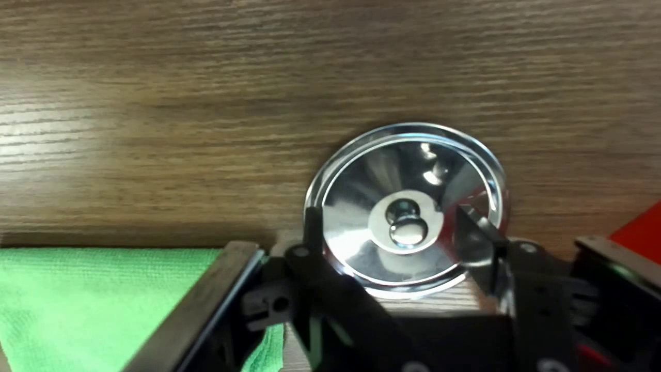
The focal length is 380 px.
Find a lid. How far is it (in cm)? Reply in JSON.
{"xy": [414, 169], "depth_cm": 17.1}
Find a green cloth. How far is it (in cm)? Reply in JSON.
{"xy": [88, 297], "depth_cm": 19.8}
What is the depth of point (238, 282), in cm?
10.9
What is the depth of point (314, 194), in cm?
17.9
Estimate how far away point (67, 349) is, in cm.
22.0
